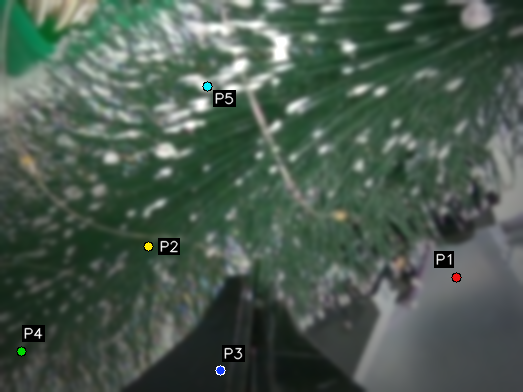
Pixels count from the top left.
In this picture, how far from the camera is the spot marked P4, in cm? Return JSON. {"result_cm": 22}
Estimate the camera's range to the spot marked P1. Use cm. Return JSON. {"result_cm": 80}
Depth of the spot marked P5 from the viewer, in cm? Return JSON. {"result_cm": 15}
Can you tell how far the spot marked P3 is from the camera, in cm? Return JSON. {"result_cm": 9}
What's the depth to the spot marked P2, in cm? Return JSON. {"result_cm": 18}
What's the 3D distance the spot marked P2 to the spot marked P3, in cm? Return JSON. {"result_cm": 10}
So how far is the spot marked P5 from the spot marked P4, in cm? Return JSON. {"result_cm": 14}
